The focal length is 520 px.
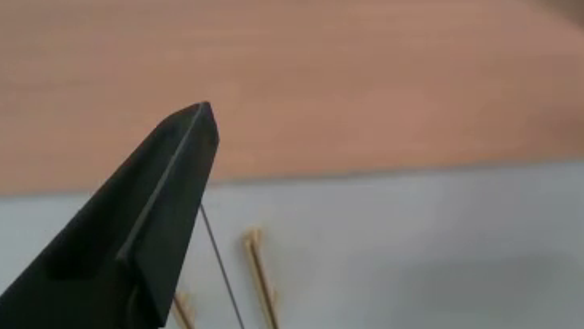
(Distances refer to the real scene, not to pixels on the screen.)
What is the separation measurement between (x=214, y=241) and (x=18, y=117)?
0.601 ft

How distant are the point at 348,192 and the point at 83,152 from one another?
19.6 cm

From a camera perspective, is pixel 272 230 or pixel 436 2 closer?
pixel 272 230

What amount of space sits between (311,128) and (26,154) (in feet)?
0.685

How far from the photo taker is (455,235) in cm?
44.6

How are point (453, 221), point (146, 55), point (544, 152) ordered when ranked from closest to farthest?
point (544, 152), point (453, 221), point (146, 55)

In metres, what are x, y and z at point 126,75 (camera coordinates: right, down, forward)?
(-0.142, -0.078, 0.478)

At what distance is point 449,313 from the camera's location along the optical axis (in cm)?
55.3

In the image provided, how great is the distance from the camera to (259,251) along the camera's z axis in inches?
17.54

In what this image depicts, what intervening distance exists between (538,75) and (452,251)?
0.576 feet

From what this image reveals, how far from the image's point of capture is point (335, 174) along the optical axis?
0.374 metres

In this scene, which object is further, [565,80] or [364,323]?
[364,323]

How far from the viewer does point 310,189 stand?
1.287ft

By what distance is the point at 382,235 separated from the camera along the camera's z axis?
443 millimetres

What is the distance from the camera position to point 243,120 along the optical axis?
41.5cm

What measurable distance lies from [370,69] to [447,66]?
69mm

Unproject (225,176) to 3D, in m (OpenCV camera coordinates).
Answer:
(-0.045, 0.008, 0.378)

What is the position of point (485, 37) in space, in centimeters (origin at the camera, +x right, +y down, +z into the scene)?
(18.7, -12.3, 47.7)

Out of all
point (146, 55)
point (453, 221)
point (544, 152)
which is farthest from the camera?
point (146, 55)

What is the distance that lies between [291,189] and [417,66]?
16.2 centimetres

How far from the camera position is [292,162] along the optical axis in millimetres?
376

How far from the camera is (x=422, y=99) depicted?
1.352 ft

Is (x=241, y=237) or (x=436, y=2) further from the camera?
(x=436, y=2)
